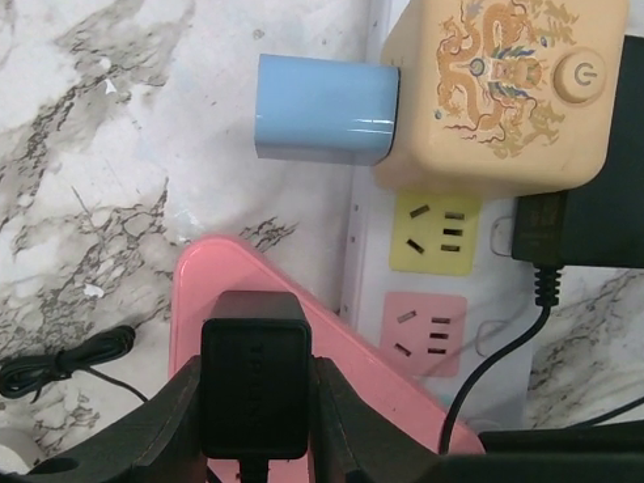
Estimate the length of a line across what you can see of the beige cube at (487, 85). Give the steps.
Physical span: about 5.7 cm
Opposite edges: (401, 81), (614, 93)
Span in pixels = sqrt((614 - 401)^2 + (93 - 81)^2) = 213 px
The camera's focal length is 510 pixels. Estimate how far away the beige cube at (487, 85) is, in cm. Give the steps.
Depth = focal length * physical span / span in pixels = 510 * 5.7 / 213 = 13.6 cm
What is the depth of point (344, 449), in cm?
8.3
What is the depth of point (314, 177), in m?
0.224
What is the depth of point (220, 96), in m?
0.216
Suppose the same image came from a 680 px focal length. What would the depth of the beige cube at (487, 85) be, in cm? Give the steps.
Depth = focal length * physical span / span in pixels = 680 * 5.7 / 213 = 18.2 cm
